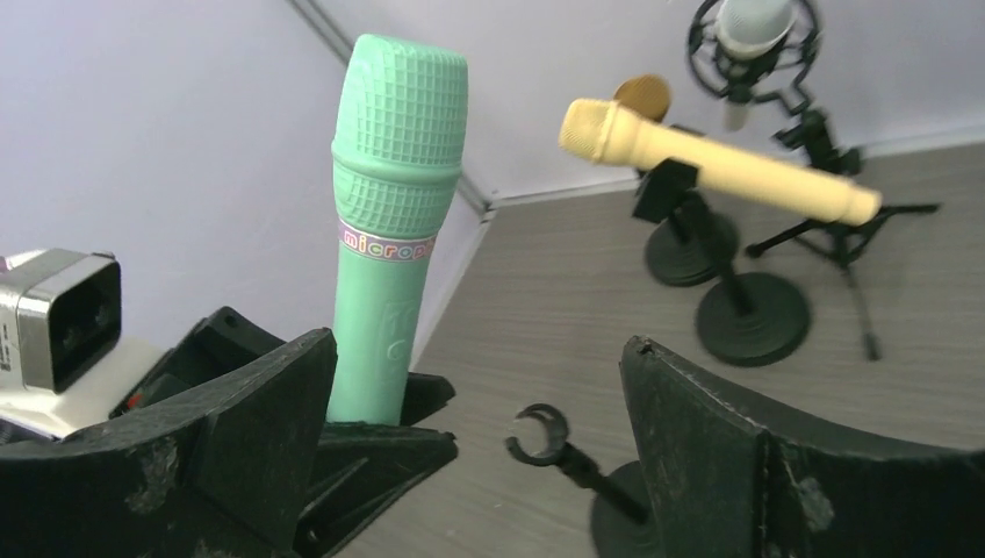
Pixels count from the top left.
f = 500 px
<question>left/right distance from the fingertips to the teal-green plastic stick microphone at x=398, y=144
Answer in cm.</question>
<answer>2.4 cm left</answer>
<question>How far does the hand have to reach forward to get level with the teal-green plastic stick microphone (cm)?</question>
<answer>approx. 5.0 cm</answer>
